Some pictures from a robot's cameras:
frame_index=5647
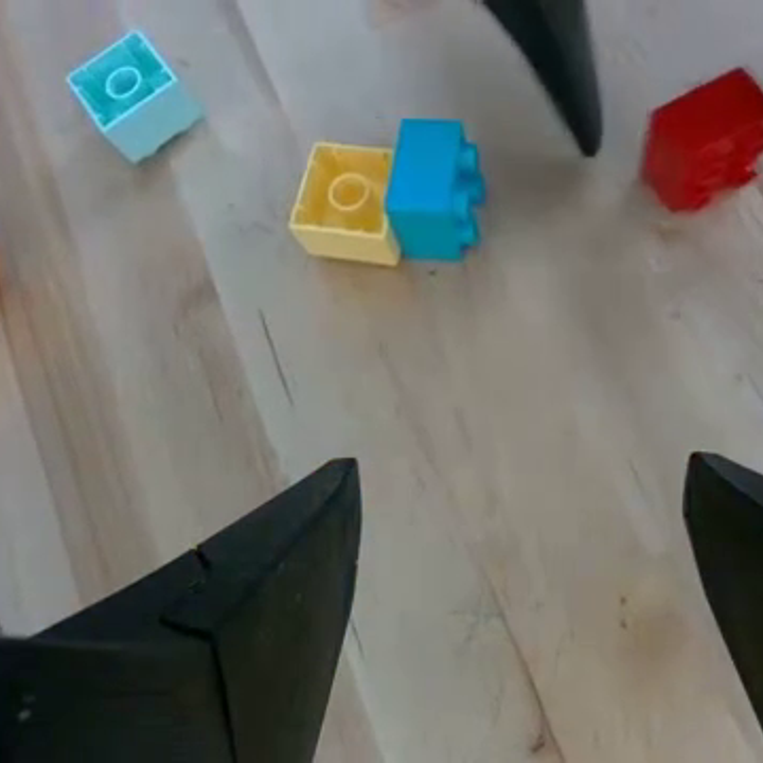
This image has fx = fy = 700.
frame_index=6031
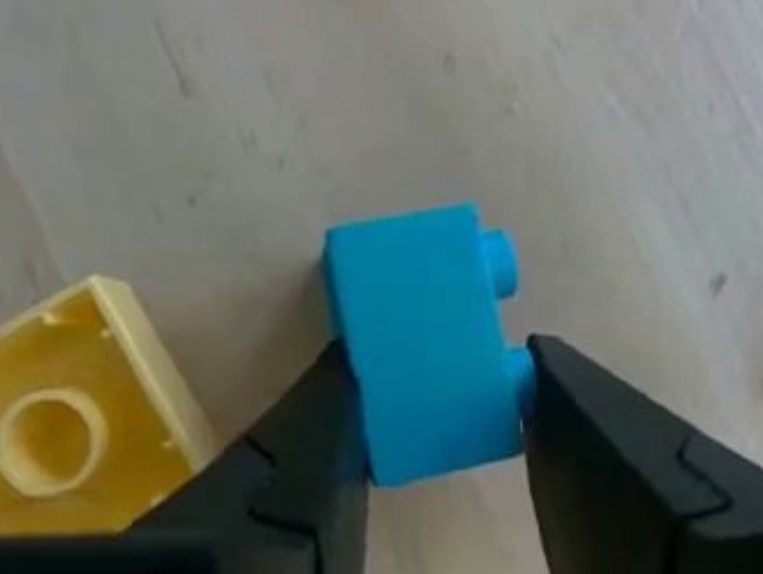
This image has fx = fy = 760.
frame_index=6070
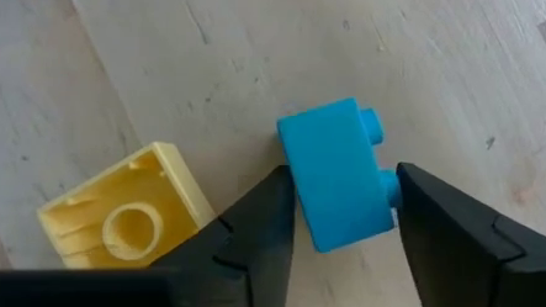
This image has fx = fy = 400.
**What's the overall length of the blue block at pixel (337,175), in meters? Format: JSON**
{"value_m": 0.032}

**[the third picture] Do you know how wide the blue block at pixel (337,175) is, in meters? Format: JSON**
{"value_m": 0.020}

